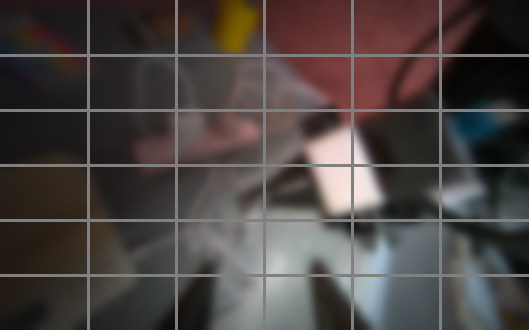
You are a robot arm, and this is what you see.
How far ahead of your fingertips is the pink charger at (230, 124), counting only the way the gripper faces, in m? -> 0.257 metres
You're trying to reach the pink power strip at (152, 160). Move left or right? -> left
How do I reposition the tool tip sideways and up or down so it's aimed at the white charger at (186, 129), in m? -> 0.111 metres to the left; 0.008 metres up
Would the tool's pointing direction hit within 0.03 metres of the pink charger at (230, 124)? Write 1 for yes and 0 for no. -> 0
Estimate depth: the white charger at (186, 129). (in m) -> 0.270 metres
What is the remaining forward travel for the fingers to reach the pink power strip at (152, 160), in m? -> 0.190 metres
